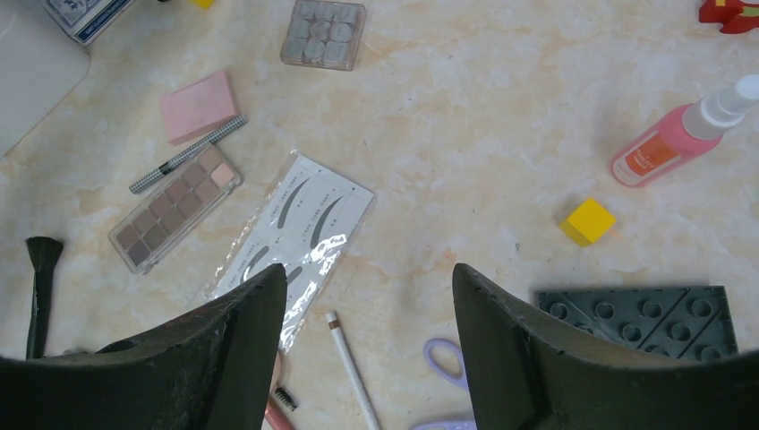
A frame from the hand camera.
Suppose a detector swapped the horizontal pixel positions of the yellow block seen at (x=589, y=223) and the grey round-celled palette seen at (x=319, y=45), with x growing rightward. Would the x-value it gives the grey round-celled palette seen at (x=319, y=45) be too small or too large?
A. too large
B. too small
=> A
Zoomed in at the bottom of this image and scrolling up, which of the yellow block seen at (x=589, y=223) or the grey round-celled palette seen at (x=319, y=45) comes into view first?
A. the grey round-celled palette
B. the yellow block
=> B
